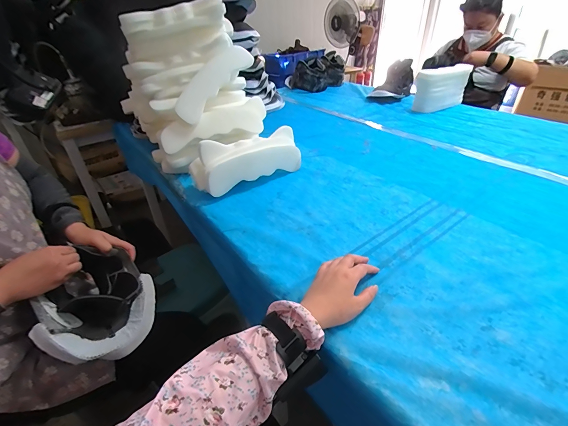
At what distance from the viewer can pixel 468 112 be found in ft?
3.707

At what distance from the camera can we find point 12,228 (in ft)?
1.941

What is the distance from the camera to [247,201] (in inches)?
27.55

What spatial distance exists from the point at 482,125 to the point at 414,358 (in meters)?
0.951

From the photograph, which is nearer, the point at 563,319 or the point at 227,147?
the point at 563,319

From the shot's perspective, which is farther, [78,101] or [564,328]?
[78,101]

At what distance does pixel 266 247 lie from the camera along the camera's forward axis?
0.558 meters

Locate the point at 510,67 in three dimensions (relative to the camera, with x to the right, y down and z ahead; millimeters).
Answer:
(1036, -665, 1376)

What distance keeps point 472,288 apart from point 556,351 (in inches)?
4.45

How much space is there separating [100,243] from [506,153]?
1062 mm

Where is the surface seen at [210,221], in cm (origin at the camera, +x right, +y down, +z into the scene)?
(-15.9, 1.8, 64.9)

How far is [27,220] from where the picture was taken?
64.9 centimetres

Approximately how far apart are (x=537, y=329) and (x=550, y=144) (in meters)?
0.723

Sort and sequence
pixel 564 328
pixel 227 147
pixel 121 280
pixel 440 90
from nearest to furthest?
pixel 564 328
pixel 121 280
pixel 227 147
pixel 440 90

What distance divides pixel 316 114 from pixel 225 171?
63.2cm

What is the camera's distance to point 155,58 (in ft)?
2.801

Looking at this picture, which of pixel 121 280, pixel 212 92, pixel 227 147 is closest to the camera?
pixel 121 280

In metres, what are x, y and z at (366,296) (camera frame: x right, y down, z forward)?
(0.119, 0.120, 0.432)

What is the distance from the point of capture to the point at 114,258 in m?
0.688

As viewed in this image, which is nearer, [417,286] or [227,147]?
[417,286]

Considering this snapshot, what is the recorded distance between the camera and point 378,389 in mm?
346

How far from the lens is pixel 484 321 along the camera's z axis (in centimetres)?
40.9

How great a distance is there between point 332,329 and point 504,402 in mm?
198
